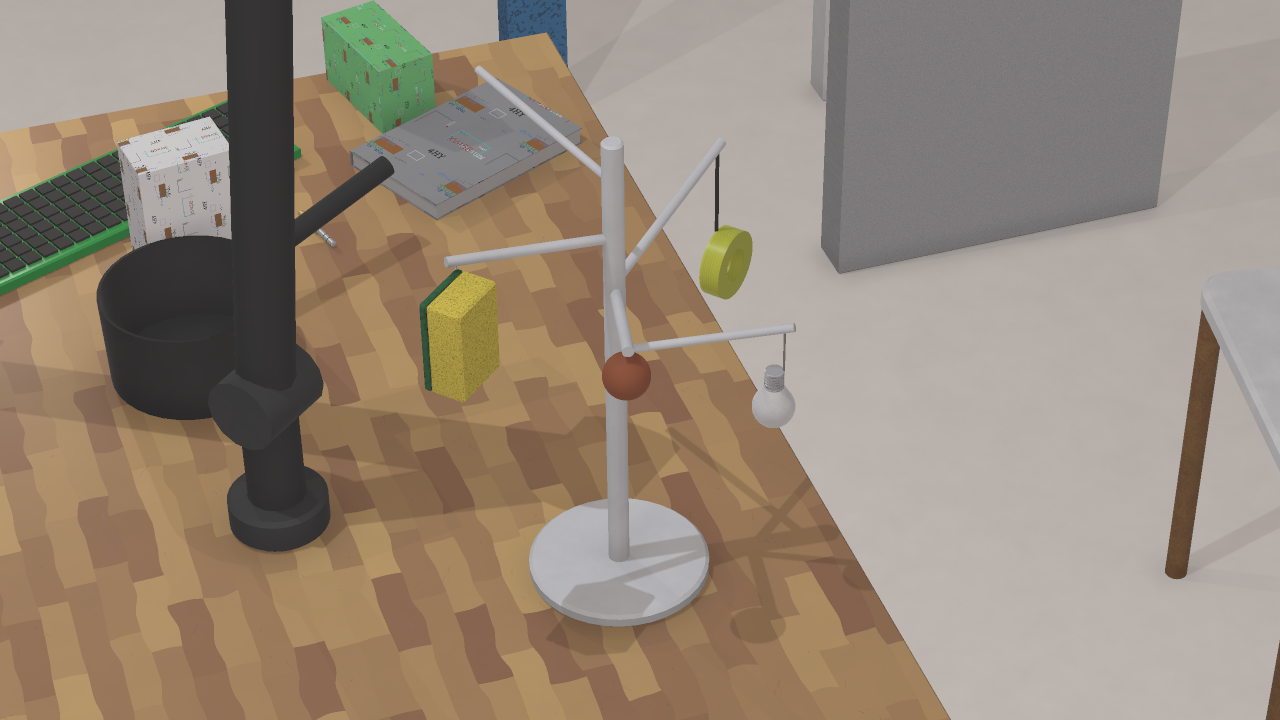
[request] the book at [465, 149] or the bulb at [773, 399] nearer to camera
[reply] The bulb.
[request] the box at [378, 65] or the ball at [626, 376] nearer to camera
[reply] The ball.
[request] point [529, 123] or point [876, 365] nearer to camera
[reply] Point [529, 123].
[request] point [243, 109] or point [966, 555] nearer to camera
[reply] Point [243, 109].
